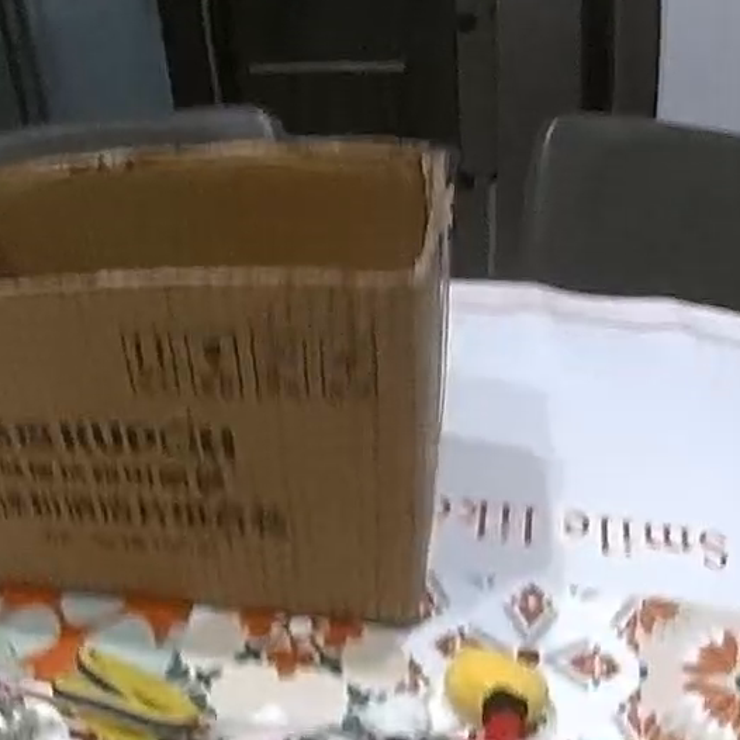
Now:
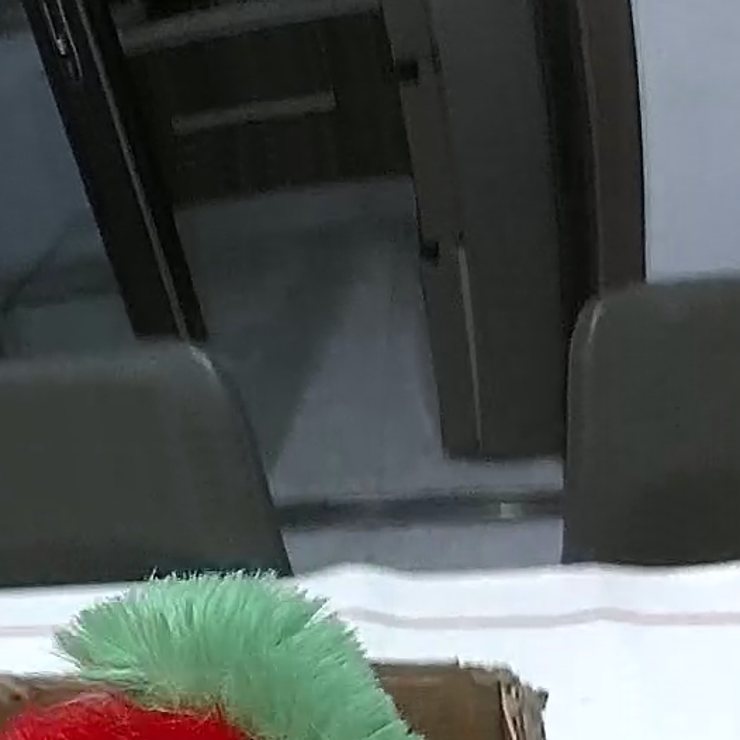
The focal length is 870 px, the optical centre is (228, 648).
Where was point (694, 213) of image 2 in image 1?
hidden
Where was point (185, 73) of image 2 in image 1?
[268, 22]
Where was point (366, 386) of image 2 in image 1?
hidden
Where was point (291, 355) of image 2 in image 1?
hidden
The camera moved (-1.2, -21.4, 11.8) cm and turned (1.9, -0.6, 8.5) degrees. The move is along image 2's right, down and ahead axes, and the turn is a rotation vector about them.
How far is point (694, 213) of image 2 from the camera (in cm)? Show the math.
Same point in image 1: hidden, so can't triangulate
Estimated depth ≈ 94.2 cm
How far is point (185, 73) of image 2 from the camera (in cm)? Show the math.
Same point in image 1: (268, 22)
Lens distortion: too large to triangulate
Estimated depth ≈ 255.5 cm
